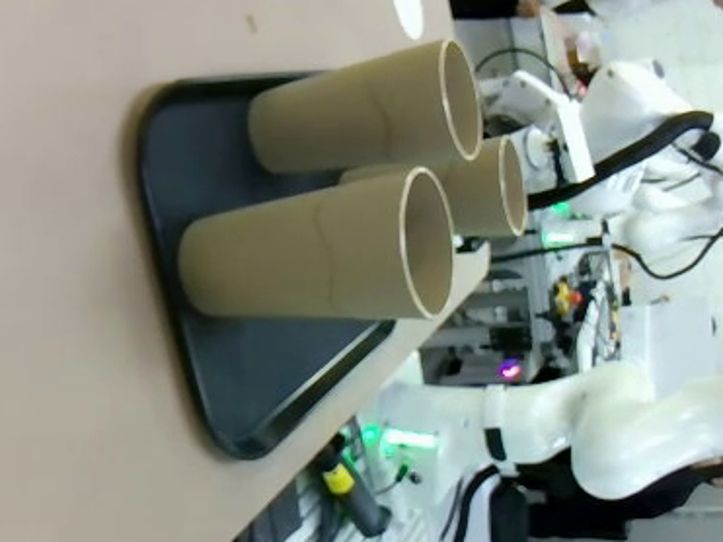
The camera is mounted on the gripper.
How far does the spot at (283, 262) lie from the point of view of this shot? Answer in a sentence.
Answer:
The depth at the spot at (283, 262) is 399 millimetres.
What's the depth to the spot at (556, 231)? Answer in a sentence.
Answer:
Looking through the camera, the spot at (556, 231) is about 2447 millimetres away.
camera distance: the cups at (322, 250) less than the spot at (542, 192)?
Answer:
yes
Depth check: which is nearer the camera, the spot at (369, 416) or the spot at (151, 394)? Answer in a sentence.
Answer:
Measured from the camera, the closer of the spot at (369, 416) and the spot at (151, 394) is the spot at (151, 394).
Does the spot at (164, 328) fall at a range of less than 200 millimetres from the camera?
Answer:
no
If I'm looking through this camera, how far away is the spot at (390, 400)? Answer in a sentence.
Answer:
The z-distance from the camera to the spot at (390, 400) is 1030 millimetres.
